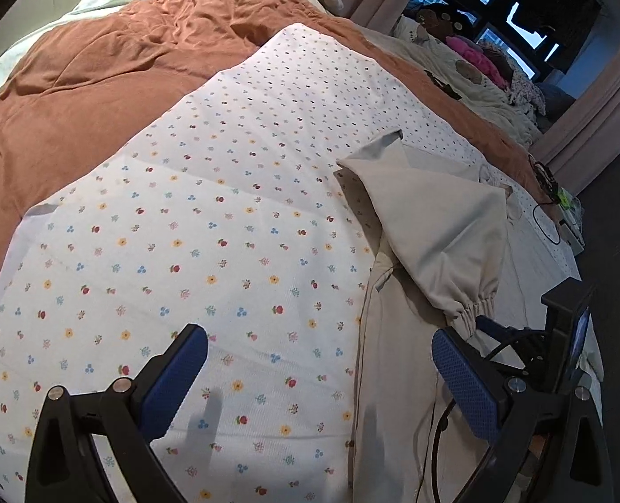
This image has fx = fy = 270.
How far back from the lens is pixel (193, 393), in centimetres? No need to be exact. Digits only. 15
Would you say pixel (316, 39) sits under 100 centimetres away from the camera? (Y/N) Y
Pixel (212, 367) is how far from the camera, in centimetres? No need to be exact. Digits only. 16
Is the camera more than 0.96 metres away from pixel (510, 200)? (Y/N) N
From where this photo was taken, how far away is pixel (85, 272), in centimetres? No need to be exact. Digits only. 15
